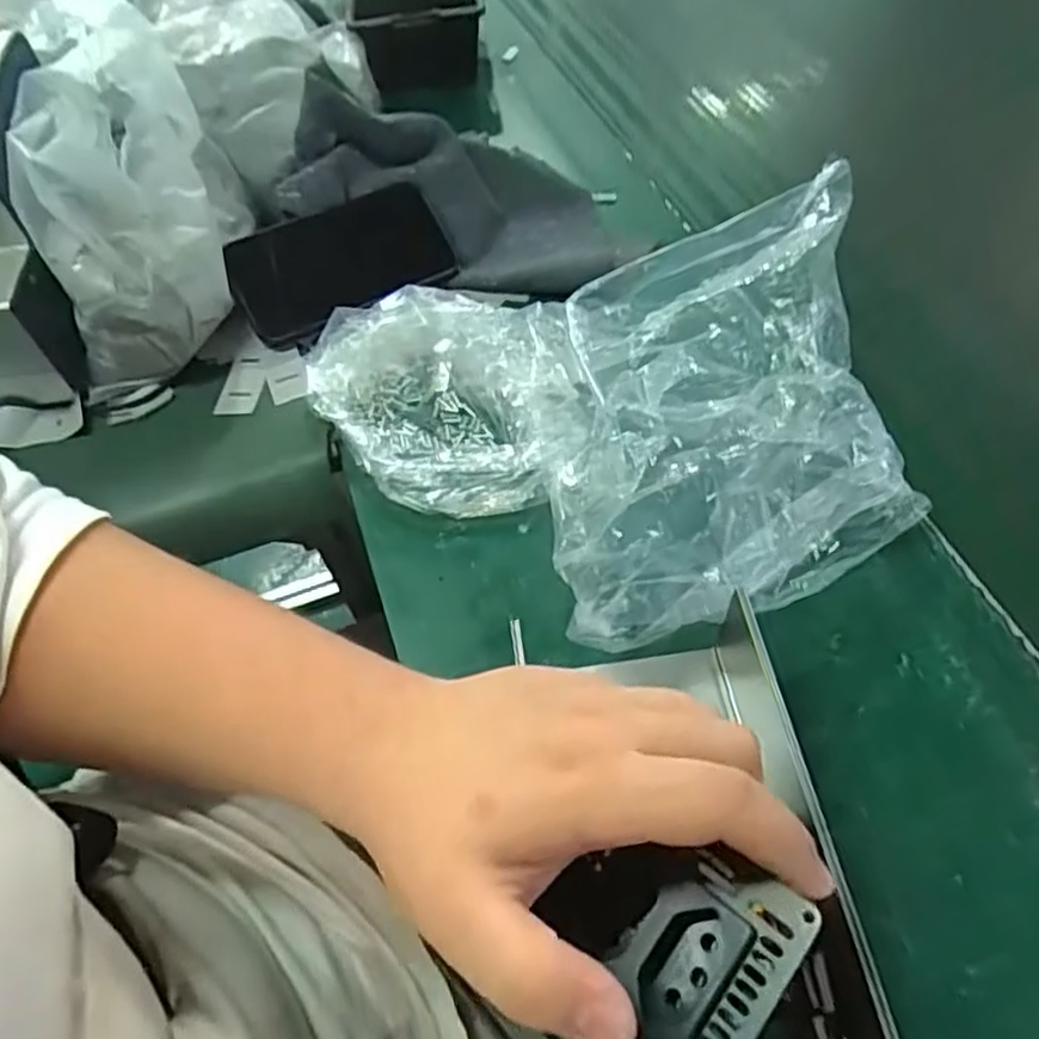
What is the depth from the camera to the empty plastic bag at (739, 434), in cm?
41.3
